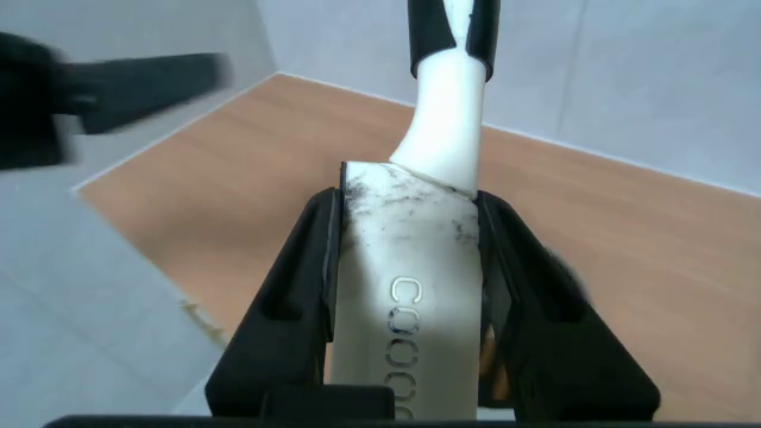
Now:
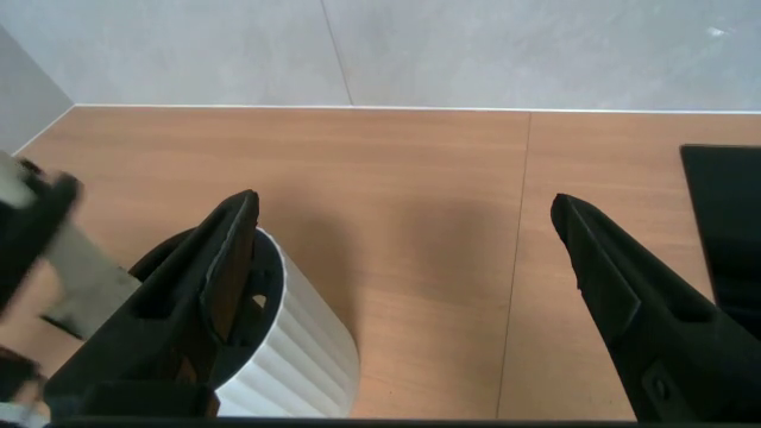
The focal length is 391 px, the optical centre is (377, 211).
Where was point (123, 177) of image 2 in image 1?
[313, 146]
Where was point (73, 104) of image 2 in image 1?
[276, 70]
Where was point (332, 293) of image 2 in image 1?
hidden
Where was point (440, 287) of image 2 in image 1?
[649, 358]
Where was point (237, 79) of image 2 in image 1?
hidden
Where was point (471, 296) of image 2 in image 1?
[690, 382]
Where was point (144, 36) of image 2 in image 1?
[370, 25]
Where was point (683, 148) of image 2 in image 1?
out of view
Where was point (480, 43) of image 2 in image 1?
[749, 106]
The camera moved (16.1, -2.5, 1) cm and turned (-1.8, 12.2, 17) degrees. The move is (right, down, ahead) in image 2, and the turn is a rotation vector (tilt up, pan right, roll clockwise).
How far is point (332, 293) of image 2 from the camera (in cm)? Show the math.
In image 1: hidden, so can't triangulate
Estimated depth: about 50.3 cm
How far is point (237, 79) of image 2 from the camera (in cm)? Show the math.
In image 1: hidden, so can't triangulate
Estimated depth: about 80.0 cm
